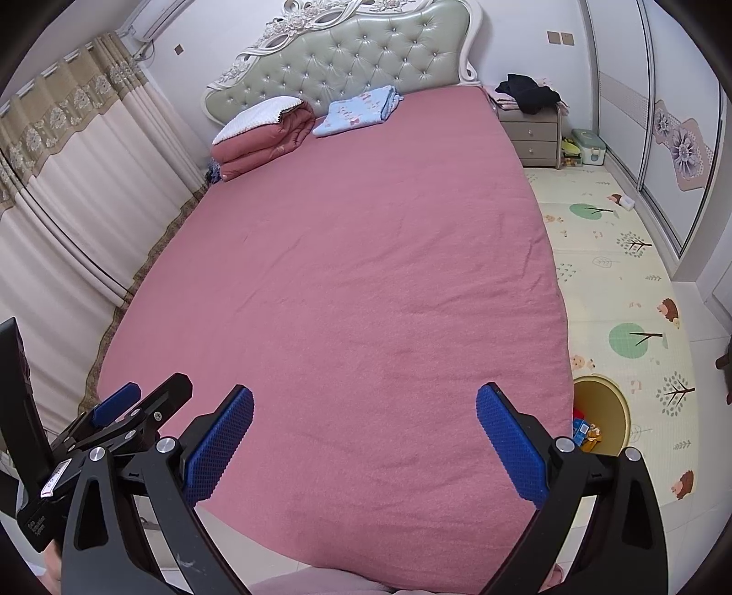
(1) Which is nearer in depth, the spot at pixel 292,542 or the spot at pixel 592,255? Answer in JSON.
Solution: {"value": "spot at pixel 292,542"}
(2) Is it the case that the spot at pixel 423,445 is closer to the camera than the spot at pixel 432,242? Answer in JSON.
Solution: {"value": true}
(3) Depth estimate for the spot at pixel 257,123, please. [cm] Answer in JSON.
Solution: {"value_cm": 130.4}
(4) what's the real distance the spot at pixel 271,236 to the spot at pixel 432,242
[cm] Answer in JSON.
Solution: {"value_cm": 56.6}
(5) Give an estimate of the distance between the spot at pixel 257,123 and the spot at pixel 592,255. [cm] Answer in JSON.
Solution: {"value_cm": 190.9}
